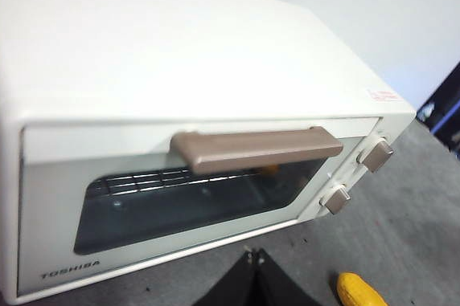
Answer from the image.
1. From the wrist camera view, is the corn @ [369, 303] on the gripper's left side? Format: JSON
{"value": false}
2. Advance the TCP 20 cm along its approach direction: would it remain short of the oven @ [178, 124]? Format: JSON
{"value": false}
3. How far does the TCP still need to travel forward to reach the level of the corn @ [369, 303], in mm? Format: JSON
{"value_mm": 219}
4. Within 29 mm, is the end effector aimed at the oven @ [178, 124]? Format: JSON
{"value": false}
